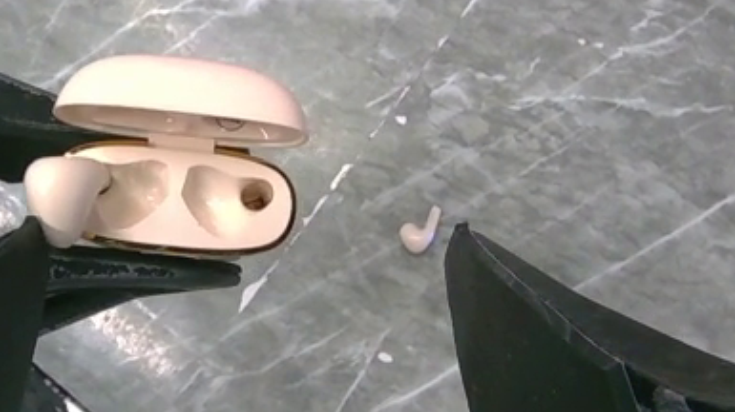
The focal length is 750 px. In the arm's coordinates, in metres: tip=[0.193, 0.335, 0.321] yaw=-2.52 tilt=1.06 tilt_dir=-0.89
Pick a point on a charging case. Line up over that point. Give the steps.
Charging case: pixel (189, 193)
Going straight down, the gripper lands at: (252, 249)
Error right in the image ~ -0.014 m
Error up in the image ~ 0.013 m
Image right, in the arm's axes = (cos(yaw), sin(yaw)) = (cos(-2.52), sin(-2.52)) = (-0.813, -0.582)
Image up, in the arm's axes = (-sin(yaw), cos(yaw)) = (0.582, -0.813)
Move = error right * image right + error up * image up = -0.014 * (-0.813, -0.582) + 0.013 * (0.582, -0.813) = (0.019, -0.002) m
Target = tip + move = (0.193, 0.335) + (0.019, -0.002) = (0.212, 0.333) m
Length of the move = sqrt(0.019**2 + (-0.002)**2) = 0.019 m
Lined up already (within 0.02 m)? 0.019 < 0.02, so yes
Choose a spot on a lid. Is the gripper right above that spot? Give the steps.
Lid: pixel (130, 94)
Going straight down, the gripper lands at: (252, 249)
Error right in the image ~ -0.021 m
Error up in the image ~ 0.030 m
Image right, in the arm's axes = (cos(yaw), sin(yaw)) = (cos(-2.52), sin(-2.52)) = (-0.813, -0.582)
Image up, in the arm's axes = (-sin(yaw), cos(yaw)) = (0.582, -0.813)
Move = error right * image right + error up * image up = -0.021 * (-0.813, -0.582) + 0.030 * (0.582, -0.813) = (0.035, -0.012) m
Target = tip + move = (0.193, 0.335) + (0.035, -0.012) = (0.228, 0.323) m
Length of the move = sqrt(0.035**2 + (-0.012)**2) = 0.037 m
Lined up (within 0.02 m)? 0.037 >= 0.02, so no
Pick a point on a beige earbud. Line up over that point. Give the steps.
Beige earbud: pixel (415, 237)
Going straight down, the gripper lands at: (252, 249)
Error right in the image ~ 0.056 m
Error up in the image ~ 0.024 m
Image right, in the arm's axes = (cos(yaw), sin(yaw)) = (cos(-2.52), sin(-2.52)) = (-0.813, -0.582)
Image up, in the arm's axes = (-sin(yaw), cos(yaw)) = (0.582, -0.813)
Move = error right * image right + error up * image up = 0.056 * (-0.813, -0.582) + 0.024 * (0.582, -0.813) = (-0.032, -0.052) m
Target = tip + move = (0.193, 0.335) + (-0.032, -0.052) = (0.161, 0.283) m
Length of the move = sqrt((-0.032)**2 + (-0.052)**2) = 0.061 m
Lined up already (within 0.02 m)? 0.061 >= 0.02, so no
